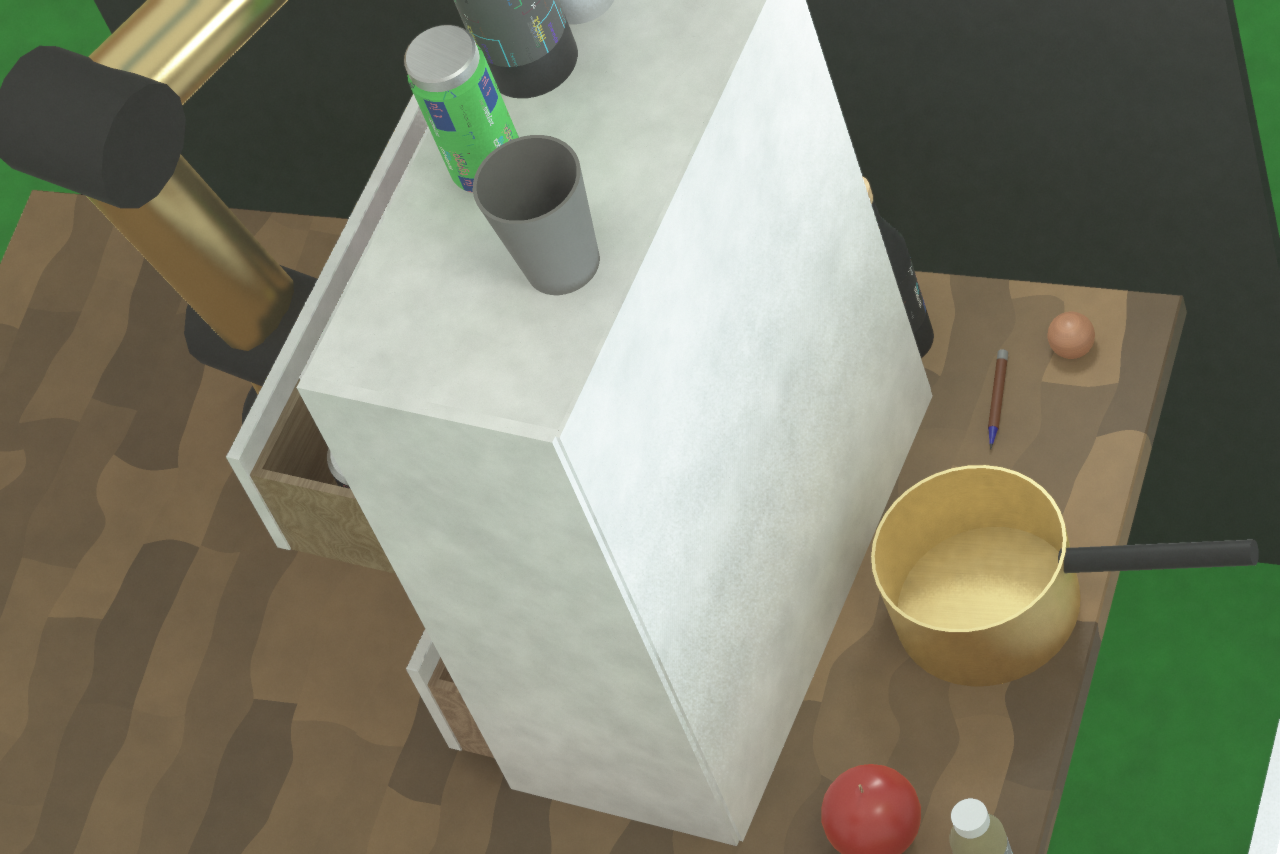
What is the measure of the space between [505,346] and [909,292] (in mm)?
702

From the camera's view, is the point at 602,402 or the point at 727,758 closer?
the point at 602,402

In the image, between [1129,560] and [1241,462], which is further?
[1241,462]

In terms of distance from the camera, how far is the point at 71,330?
13.550 ft

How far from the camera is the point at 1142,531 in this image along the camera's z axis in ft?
15.281

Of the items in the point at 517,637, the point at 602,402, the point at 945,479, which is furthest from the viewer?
the point at 945,479

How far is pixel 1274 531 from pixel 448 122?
1.652m

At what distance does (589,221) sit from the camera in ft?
10.378

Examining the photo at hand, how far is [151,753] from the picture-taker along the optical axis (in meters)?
3.823

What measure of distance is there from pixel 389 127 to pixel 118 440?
54.0 centimetres

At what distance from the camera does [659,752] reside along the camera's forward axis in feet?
11.545

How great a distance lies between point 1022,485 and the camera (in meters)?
3.661

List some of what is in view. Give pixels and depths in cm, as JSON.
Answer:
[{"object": "jar", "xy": [458, 99], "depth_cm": 317.7}, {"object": "ball", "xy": [1071, 335], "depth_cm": 379.2}]

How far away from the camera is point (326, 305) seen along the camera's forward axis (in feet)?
11.436

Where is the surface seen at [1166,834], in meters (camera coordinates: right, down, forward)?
(0.560, 0.433, 4.482)

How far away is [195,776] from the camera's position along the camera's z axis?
3.797 meters

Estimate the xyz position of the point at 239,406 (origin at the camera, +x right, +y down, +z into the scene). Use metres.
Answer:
(-0.383, -0.020, 4.026)

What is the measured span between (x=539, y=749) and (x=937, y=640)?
353mm
